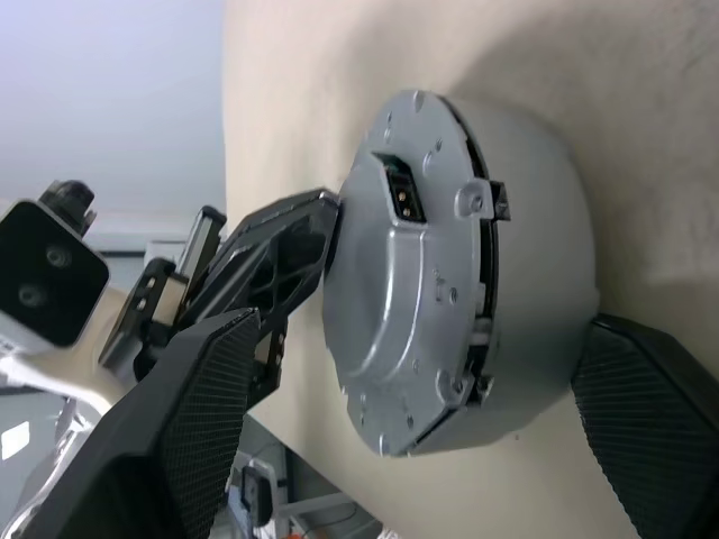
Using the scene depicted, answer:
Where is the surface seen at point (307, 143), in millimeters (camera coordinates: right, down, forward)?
(-30, -82, 285)

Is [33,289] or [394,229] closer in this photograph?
[394,229]

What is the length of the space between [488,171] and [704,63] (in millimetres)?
42

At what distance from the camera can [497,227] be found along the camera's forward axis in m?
0.078

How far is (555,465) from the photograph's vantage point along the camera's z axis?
0.104 meters

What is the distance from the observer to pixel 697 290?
79mm

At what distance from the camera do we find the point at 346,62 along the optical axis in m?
0.228

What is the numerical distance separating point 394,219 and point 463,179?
1.8 centimetres

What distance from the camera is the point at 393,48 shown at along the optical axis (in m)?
0.178

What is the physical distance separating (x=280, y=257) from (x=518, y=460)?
3.39 inches

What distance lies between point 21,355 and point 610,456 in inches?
6.48

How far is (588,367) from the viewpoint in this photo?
0.267 feet

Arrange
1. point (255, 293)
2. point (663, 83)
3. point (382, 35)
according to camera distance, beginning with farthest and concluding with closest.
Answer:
point (382, 35) > point (255, 293) > point (663, 83)

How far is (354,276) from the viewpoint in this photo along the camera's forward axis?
11.5cm

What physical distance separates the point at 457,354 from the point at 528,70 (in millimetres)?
80

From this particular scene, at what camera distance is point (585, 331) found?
0.083 meters

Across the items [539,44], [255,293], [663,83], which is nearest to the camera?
[663,83]

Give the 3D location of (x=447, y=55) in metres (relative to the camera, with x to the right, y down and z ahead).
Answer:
(0.030, -0.068, 0.140)

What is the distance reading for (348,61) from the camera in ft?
0.738

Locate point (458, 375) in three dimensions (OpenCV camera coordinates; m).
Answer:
(0.019, 0.019, 0.079)

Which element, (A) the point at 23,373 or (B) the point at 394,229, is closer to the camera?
(B) the point at 394,229

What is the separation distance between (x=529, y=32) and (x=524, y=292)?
76 millimetres

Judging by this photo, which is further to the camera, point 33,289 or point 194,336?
point 33,289
